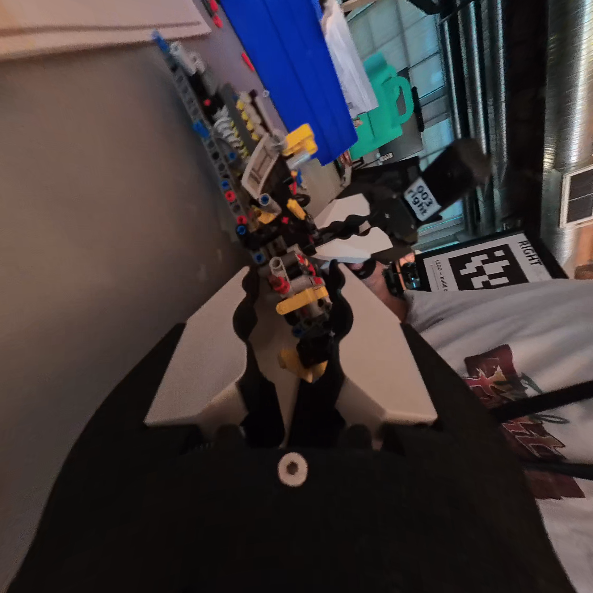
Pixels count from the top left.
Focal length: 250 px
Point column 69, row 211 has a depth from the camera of 11 cm.
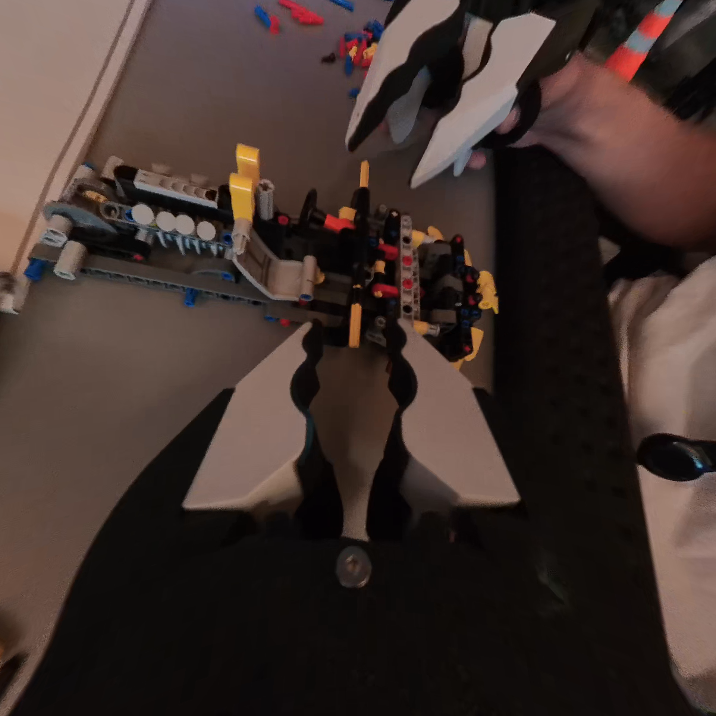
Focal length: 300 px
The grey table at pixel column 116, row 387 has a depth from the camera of 14 cm.
